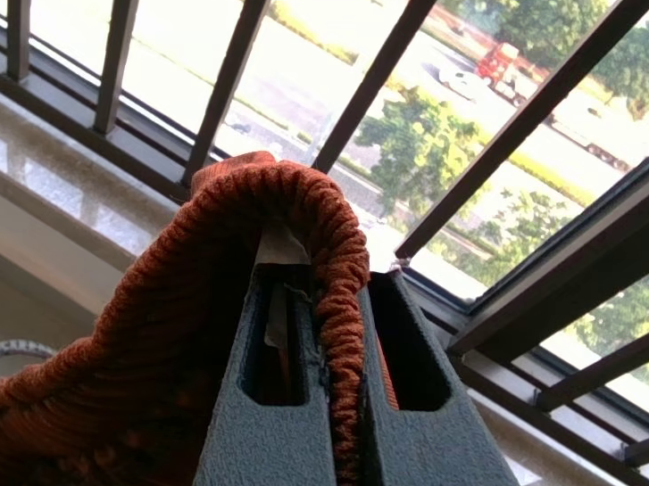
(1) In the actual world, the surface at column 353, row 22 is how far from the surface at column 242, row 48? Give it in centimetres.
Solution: approximately 13 centimetres
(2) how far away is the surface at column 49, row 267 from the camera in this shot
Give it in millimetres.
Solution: approximately 877 millimetres
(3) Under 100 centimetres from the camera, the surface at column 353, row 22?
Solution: yes
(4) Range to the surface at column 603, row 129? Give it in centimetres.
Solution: approximately 61 centimetres
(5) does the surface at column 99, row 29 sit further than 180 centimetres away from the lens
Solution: no
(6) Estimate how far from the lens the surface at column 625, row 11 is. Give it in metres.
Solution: approximately 0.50 metres
